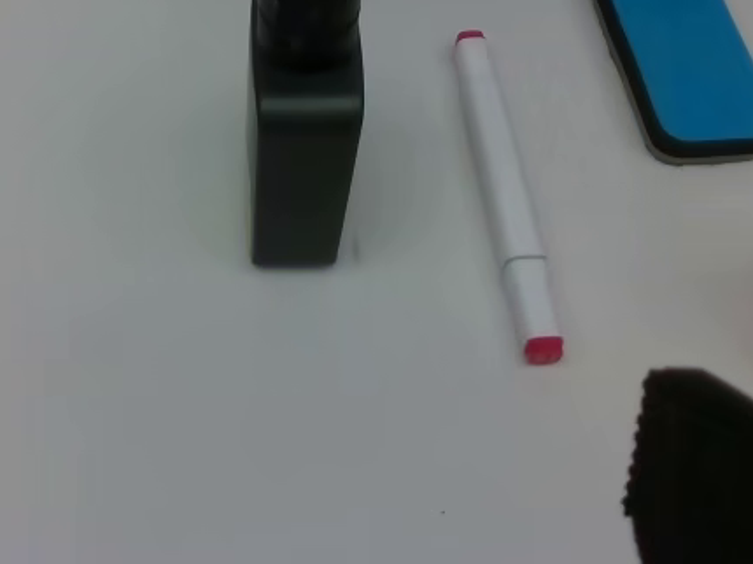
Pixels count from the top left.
Relative to the fingertips, the closer of the upright dark green pump bottle and the blue eraser block is the upright dark green pump bottle.
Distance from the fingertips to the white marker: 31 cm.
